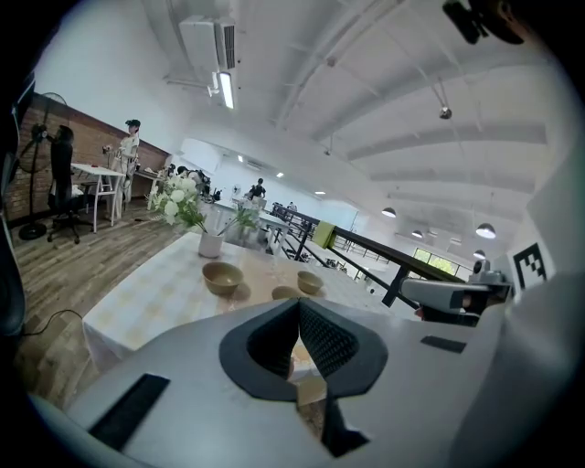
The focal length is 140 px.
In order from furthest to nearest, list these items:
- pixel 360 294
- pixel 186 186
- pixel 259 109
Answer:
1. pixel 259 109
2. pixel 360 294
3. pixel 186 186

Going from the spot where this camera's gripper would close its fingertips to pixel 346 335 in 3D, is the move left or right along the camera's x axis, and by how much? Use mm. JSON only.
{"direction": "right", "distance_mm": 19}

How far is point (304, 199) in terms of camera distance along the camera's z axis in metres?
5.058

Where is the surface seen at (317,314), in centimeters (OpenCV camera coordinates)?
(1.5, 5.4, 8.4)

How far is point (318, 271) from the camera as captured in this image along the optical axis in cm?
75.1

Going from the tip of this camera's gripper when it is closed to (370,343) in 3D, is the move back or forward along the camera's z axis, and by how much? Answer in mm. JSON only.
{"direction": "back", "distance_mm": 64}

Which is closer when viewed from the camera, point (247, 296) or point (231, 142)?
point (247, 296)

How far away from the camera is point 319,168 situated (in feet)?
12.691

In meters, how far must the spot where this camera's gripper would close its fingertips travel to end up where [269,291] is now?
0.353

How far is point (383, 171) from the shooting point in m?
3.591

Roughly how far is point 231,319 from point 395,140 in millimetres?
3967

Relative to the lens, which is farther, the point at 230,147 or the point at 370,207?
the point at 370,207

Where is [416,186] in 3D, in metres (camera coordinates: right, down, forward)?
(3.734, -1.492, 3.312)

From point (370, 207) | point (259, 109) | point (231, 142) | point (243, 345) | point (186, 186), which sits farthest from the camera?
point (370, 207)

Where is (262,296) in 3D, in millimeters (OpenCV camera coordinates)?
(-95, 185, 386)

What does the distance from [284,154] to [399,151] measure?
2.995 metres

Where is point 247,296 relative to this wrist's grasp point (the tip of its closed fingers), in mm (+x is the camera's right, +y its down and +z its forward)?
(-141, 121, 248)

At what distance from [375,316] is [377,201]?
5.581 m

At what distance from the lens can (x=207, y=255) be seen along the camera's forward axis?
17.65 inches

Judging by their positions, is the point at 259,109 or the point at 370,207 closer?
the point at 259,109

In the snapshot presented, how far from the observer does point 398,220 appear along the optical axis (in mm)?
4928

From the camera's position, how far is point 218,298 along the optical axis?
0.303 metres

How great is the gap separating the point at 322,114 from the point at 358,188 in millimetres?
2641

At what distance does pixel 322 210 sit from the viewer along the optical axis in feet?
16.515

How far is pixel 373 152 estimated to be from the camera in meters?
3.004

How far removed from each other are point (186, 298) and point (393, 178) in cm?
499.2

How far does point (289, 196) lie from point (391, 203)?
4002 mm
